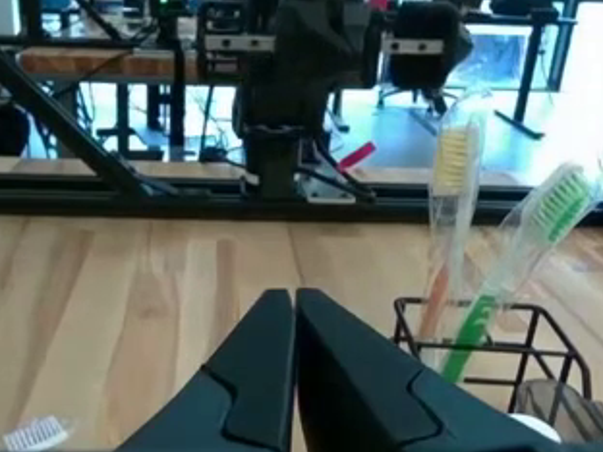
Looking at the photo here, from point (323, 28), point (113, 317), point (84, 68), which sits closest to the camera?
point (323, 28)

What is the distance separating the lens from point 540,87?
459.3 centimetres

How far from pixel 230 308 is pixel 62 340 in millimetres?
127

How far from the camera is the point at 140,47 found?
1.567 m

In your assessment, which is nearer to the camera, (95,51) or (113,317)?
(113,317)

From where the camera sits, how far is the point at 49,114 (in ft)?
1.875

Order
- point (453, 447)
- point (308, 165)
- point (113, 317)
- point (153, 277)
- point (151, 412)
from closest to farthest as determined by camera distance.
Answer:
point (453, 447)
point (151, 412)
point (113, 317)
point (153, 277)
point (308, 165)

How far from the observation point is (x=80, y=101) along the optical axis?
1.536 m

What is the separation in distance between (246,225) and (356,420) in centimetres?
55.9

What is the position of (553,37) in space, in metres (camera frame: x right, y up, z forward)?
(1.713, 1.292, 4.441)

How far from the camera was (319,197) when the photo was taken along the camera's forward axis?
0.655 meters

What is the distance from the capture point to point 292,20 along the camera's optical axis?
0.413m

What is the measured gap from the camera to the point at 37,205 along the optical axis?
1.993 feet

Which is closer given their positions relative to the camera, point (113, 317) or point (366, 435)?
point (366, 435)

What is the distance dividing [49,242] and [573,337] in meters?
0.441

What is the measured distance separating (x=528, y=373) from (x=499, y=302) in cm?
20.8

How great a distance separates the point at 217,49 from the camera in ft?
1.421

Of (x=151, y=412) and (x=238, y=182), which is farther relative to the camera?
(x=238, y=182)

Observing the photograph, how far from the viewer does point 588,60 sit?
176.44 inches

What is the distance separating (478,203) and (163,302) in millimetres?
369

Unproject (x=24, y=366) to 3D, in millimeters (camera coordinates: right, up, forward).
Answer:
(-178, -90, 391)

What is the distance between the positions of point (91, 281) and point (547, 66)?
4.565 m

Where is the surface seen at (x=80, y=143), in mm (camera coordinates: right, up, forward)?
(-213, 79, 587)
